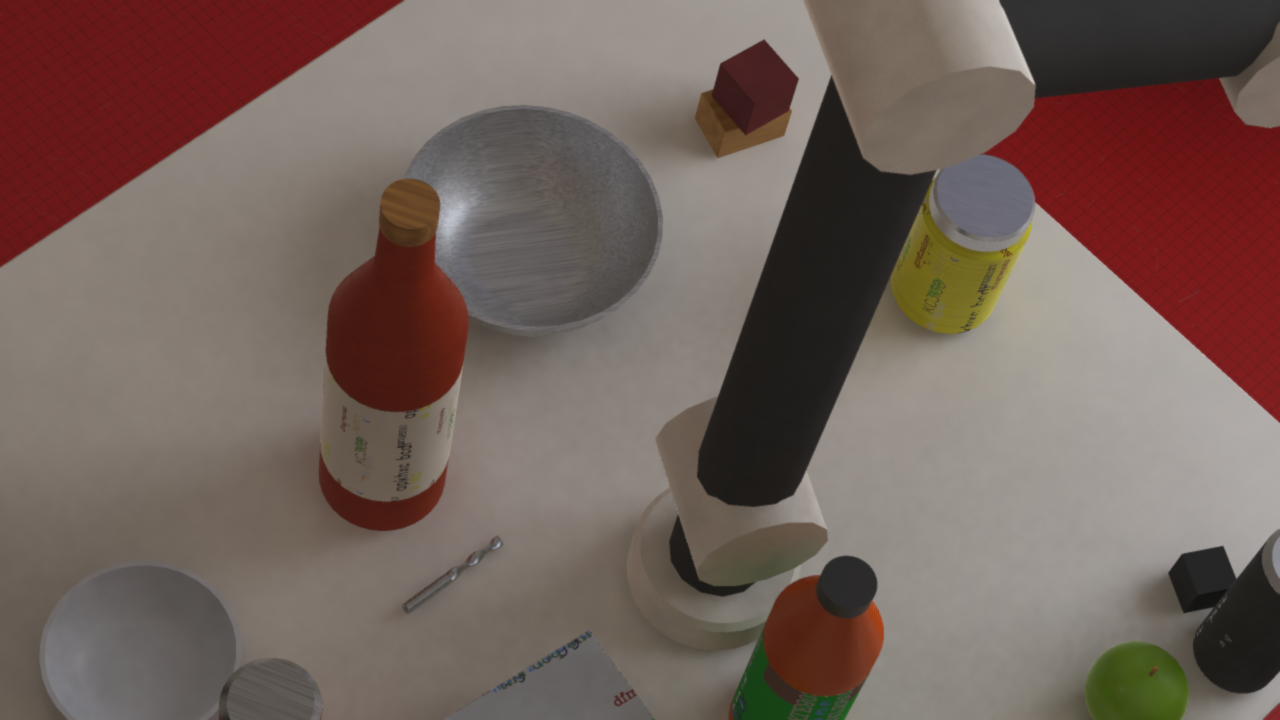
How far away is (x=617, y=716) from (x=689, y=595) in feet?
0.373

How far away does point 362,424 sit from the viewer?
1.448 metres

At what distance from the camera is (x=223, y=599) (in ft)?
4.889

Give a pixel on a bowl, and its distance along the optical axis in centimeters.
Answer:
[140,645], 149.9 centimeters

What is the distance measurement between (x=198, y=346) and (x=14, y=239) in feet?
3.479

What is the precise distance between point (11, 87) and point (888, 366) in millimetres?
1328

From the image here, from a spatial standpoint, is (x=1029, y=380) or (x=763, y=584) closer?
(x=763, y=584)

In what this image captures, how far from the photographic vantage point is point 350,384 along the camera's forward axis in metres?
1.418

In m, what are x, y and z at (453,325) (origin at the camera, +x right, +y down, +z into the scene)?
(-0.099, -0.018, 1.400)

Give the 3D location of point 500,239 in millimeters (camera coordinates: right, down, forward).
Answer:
(-88, -76, 1664)

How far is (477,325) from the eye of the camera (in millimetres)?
1636

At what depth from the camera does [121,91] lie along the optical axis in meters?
2.699

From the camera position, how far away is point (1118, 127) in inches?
112.02

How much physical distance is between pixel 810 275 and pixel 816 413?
0.133 meters

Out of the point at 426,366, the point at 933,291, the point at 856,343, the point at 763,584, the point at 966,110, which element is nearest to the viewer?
the point at 966,110

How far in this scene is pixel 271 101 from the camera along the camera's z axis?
5.567 feet

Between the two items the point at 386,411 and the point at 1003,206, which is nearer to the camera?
the point at 386,411

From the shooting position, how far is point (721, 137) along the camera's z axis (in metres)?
1.702
